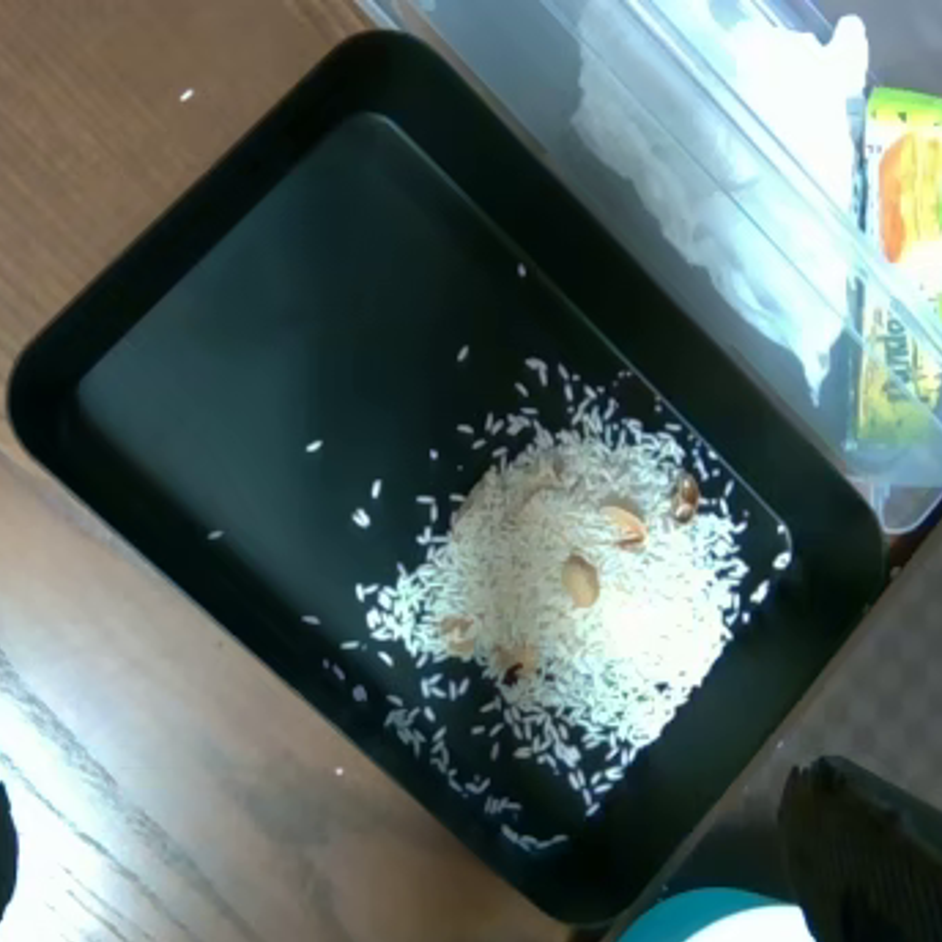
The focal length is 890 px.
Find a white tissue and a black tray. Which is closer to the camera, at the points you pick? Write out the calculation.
White tissue: pixel (669, 64), depth ≈ 26.4 cm
Black tray: pixel (376, 245), depth ≈ 33.2 cm
Compare the depths: 26.4 < 33.2
Answer: white tissue
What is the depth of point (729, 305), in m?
0.330
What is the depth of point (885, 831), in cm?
7.5
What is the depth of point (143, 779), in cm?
31.0
